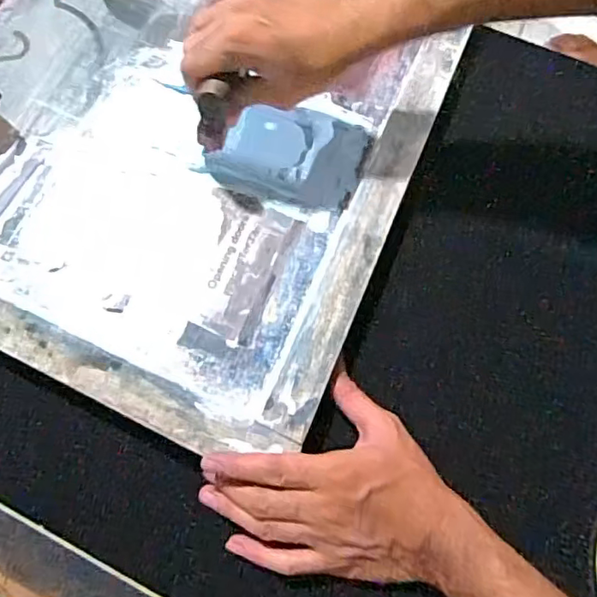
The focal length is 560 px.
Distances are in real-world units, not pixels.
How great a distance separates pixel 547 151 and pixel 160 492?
482mm

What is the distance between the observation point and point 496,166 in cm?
58.2

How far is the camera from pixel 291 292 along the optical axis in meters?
0.460

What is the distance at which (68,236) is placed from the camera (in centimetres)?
44.6

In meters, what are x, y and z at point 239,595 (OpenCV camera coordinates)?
(-0.044, 0.206, 0.416)

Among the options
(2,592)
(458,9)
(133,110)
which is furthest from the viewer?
(133,110)

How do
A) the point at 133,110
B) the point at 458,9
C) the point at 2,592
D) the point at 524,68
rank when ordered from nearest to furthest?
1. the point at 458,9
2. the point at 2,592
3. the point at 133,110
4. the point at 524,68

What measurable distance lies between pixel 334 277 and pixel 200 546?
0.217m

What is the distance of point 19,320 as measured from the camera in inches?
15.71

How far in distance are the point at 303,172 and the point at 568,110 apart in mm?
283

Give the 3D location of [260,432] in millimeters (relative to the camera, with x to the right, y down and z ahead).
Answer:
(-28, 92, 403)

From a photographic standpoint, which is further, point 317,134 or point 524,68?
point 524,68

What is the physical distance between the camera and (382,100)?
50.9 cm

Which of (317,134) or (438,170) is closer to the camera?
(317,134)

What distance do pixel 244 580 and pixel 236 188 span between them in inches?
11.76

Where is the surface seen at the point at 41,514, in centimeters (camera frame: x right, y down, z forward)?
(-18.8, 15.6, 40.7)

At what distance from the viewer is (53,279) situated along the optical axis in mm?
438

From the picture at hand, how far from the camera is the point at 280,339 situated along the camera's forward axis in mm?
451

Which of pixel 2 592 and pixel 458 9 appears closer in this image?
pixel 458 9

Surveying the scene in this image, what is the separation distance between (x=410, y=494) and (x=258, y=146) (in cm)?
29.7

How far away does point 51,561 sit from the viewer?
0.398 metres

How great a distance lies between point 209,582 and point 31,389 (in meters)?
0.193

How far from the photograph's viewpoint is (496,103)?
0.567 metres
